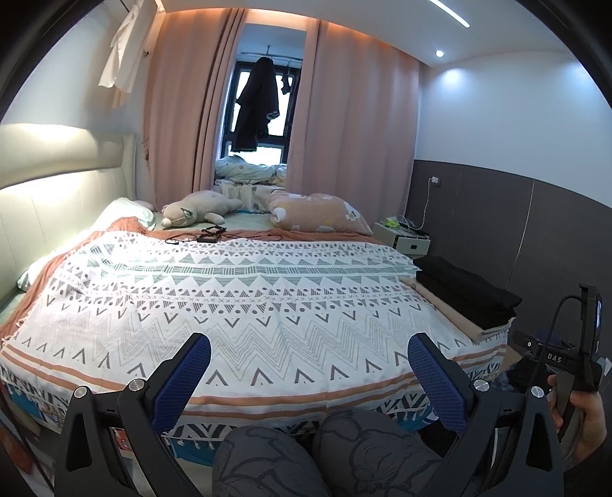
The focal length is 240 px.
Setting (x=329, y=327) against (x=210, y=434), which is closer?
(x=210, y=434)

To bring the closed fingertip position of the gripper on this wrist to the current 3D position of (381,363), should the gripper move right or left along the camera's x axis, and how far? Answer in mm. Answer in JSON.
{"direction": "right", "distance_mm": 170}

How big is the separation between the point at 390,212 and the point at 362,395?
215.7cm

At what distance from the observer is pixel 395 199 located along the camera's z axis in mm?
2249

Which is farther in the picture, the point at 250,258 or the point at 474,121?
the point at 474,121

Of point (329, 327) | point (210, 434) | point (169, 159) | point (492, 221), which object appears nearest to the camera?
point (210, 434)

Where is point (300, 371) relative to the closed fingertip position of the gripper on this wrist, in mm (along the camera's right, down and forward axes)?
(-13, 179, 312)

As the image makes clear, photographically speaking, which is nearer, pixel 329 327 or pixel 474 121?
pixel 329 327

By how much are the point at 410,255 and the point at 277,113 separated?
6.429 feet

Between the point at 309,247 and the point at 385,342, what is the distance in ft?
2.41

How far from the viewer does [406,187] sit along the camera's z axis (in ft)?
7.35

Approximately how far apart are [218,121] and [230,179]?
0.56 meters

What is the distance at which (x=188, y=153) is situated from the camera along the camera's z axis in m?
1.58

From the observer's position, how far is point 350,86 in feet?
5.60

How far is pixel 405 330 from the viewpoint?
0.61m

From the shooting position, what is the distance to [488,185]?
1.39 m

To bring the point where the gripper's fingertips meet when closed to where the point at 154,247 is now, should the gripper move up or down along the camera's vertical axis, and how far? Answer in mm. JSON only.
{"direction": "up", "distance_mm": 121}

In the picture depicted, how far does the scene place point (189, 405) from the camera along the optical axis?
314 millimetres

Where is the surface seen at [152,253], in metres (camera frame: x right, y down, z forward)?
(-0.693, -0.054, 0.893)

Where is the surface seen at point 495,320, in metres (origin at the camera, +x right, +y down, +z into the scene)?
(0.599, 0.177, 0.557)

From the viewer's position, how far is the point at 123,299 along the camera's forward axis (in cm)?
53.3

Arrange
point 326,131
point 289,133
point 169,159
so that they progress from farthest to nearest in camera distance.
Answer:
1. point 289,133
2. point 326,131
3. point 169,159

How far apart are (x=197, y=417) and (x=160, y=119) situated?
2.08 m

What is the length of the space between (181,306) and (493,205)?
204.4 cm

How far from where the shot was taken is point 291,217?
1439 mm

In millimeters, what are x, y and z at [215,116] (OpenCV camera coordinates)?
(-730, -1192, 1505)

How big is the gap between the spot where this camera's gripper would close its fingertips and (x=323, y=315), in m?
0.53
